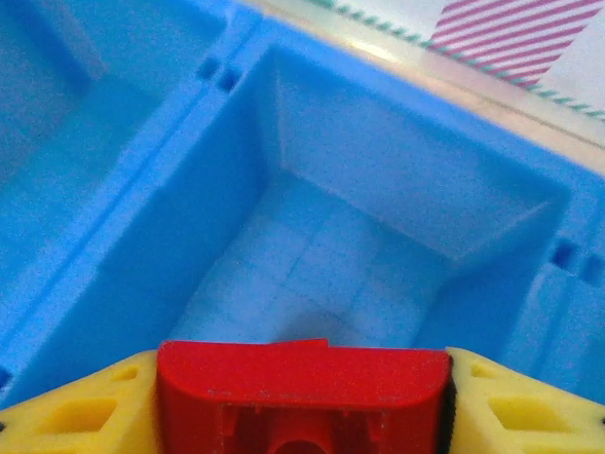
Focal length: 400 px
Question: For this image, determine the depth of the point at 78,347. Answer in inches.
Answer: 6.0in from the camera.

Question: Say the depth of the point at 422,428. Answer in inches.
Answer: The point at 422,428 sits about 2.5in away.

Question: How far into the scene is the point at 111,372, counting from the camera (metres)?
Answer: Maybe 0.079m.

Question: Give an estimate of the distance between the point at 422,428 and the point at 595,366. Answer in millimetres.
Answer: The distance is about 230mm.

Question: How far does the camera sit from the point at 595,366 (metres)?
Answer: Approximately 0.233m.

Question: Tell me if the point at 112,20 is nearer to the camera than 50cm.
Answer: Yes

